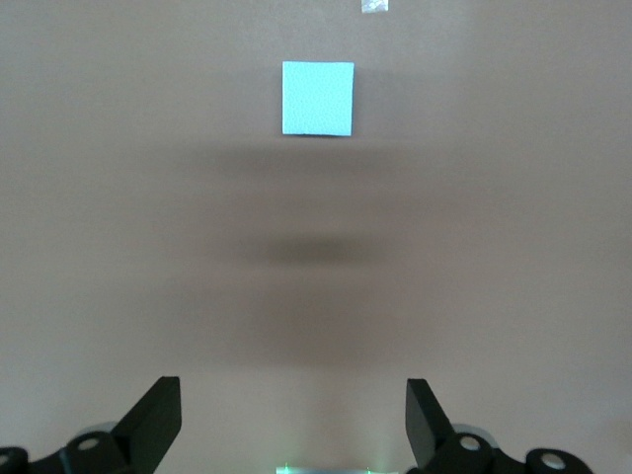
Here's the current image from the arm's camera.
1. Quick one: depth of the surface at (x=463, y=415)?
(1) 0.932 meters
(2) 0.318 meters
(3) 0.186 meters
(4) 0.544 meters
4
2. Quick one: depth of the surface at (x=369, y=445)?
(1) 0.573 meters
(2) 0.299 meters
(3) 2.100 meters
(4) 1.097 meters
1
3. Quick one: depth of the surface at (x=304, y=335)?
(1) 0.329 meters
(2) 1.105 meters
(3) 0.493 meters
(4) 0.738 meters
3
4. Quick one: depth of the surface at (x=405, y=323)?
(1) 0.793 meters
(2) 0.484 meters
2
5. Quick one: depth of the surface at (x=265, y=57)?
(1) 0.587 meters
(2) 0.228 meters
(3) 0.142 meters
(4) 0.366 meters
4
6. Quick one: depth of the surface at (x=214, y=133)?
(1) 1.395 meters
(2) 2.624 meters
(3) 0.741 meters
(4) 0.394 meters
4
